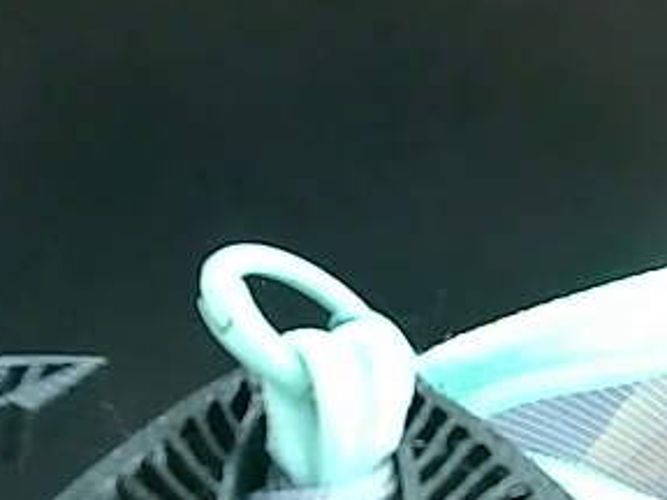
Q1. Find the depth of the surface at (17, 239).
(A) 43.6 centimetres
(B) 84.0 centimetres
A1. (A) 43.6 centimetres

Q2. What's the 3D distance the surface at (404, 461) to the surface at (17, 295)?
(A) 109.8 centimetres
(B) 34.1 centimetres
(C) 61.2 centimetres
(D) 196.9 centimetres
A2. (B) 34.1 centimetres

Q3. How much distance separates the camera from the surface at (17, 295)?
(A) 11.2 centimetres
(B) 21.8 centimetres
(C) 5.8 centimetres
(D) 42.4 centimetres
A3. (D) 42.4 centimetres

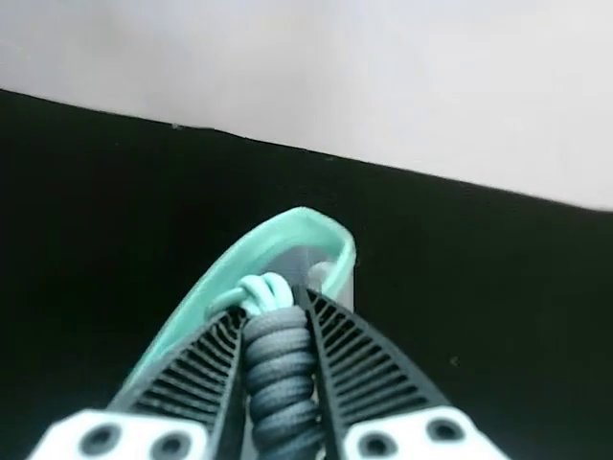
Q4. Find the depth of the pale wall seen at (384, 68).
(A) 19.5 centimetres
(B) 39.1 centimetres
A4. (B) 39.1 centimetres

Q5. What's the 3D distance the pale wall seen at (384, 68) to the surface at (328, 336)?
(A) 8.1 centimetres
(B) 68.2 centimetres
(C) 16.5 centimetres
(D) 33.6 centimetres
A5. (D) 33.6 centimetres

Q6. How much distance separates the camera from the surface at (337, 415)?
(A) 12.1 centimetres
(B) 8.4 centimetres
(C) 4.1 centimetres
(D) 5.8 centimetres
A6. (B) 8.4 centimetres

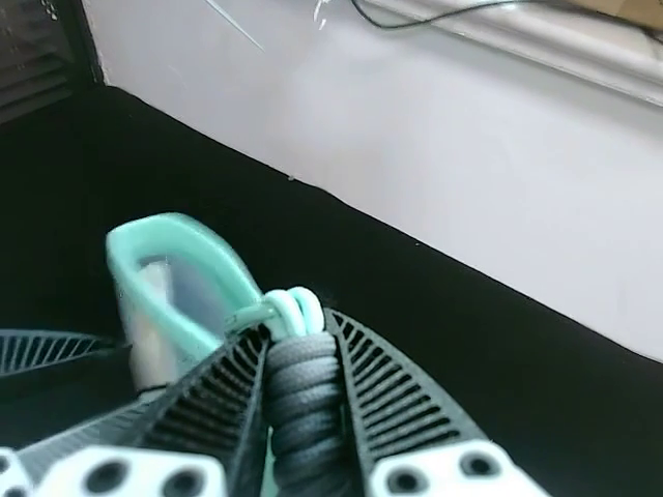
Q7. Find the depth of the surface at (525, 377).
(A) 47.2 centimetres
(B) 92.0 centimetres
(C) 12.4 centimetres
(D) 24.2 centimetres
A7. (A) 47.2 centimetres

Q8. What's the 3D distance the surface at (408, 146) to the white wall seen at (466, 156)?
(A) 7.2 centimetres
(B) 4.5 centimetres
A8. (A) 7.2 centimetres

Q9. How much distance separates the camera from the white wall seen at (466, 156)?
(A) 50.9 centimetres
(B) 30.9 centimetres
A9. (A) 50.9 centimetres

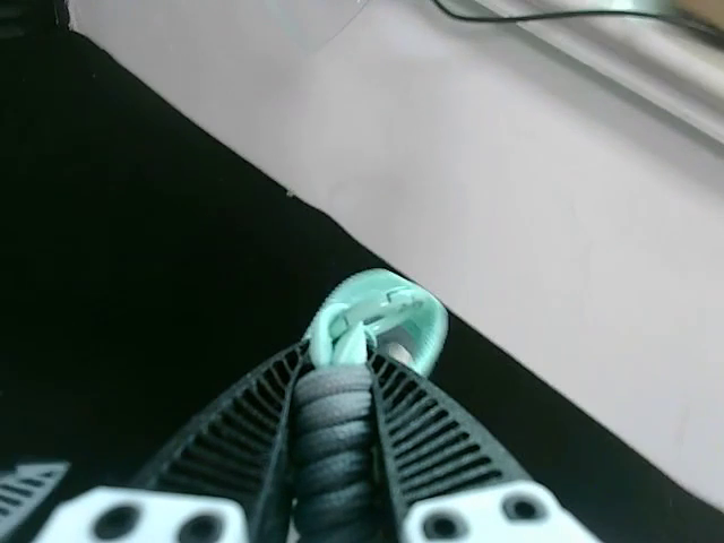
Q10. Find the depth of the pale wall seen at (532, 182).
(A) 40.6 centimetres
(B) 25.5 centimetres
(C) 103.0 centimetres
(D) 64.6 centimetres
A10. (A) 40.6 centimetres

Q11. What's the 3D distance the surface at (505, 317) to the pale wall seen at (532, 182)?
(A) 4.8 centimetres
(B) 9.6 centimetres
(C) 6.8 centimetres
(D) 13.7 centimetres
A11. (D) 13.7 centimetres

Q12. How much distance separates the camera from the surface at (627, 393)?
(A) 45.6 centimetres
(B) 22.9 centimetres
A12. (A) 45.6 centimetres

